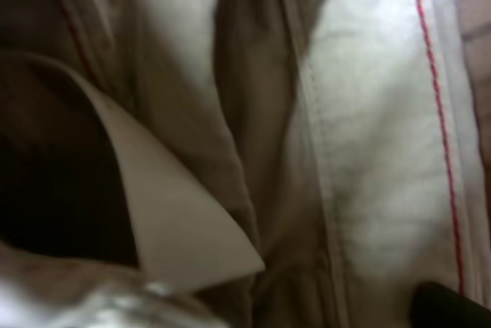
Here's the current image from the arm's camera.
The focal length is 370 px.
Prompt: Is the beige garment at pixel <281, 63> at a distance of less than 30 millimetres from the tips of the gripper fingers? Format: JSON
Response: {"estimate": false}

